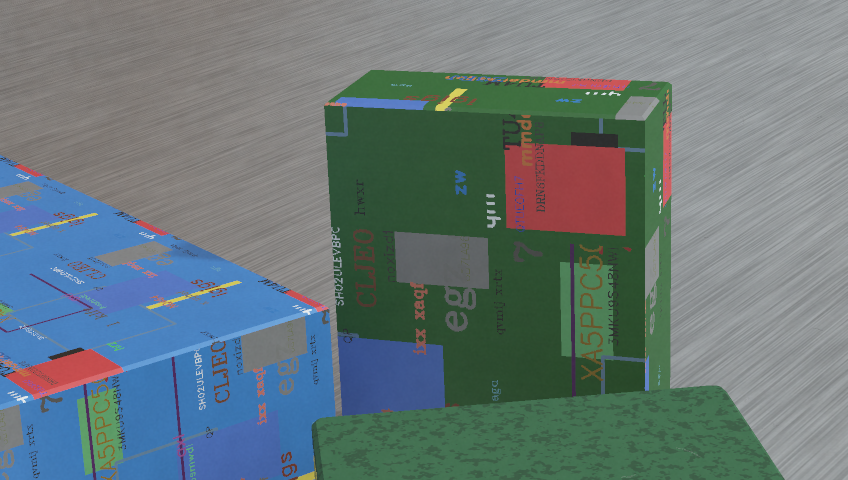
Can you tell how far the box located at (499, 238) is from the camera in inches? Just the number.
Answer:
16.4
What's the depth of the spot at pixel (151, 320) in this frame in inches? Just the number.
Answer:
15.8
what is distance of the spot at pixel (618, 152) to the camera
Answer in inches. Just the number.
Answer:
15.8
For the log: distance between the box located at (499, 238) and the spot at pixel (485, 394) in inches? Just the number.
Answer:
1.5
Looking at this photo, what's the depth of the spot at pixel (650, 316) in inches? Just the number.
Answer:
16.5
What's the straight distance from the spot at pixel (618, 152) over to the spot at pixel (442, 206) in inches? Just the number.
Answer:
1.7
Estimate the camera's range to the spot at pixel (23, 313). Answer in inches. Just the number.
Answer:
16.1
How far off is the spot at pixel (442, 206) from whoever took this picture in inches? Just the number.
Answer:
16.5
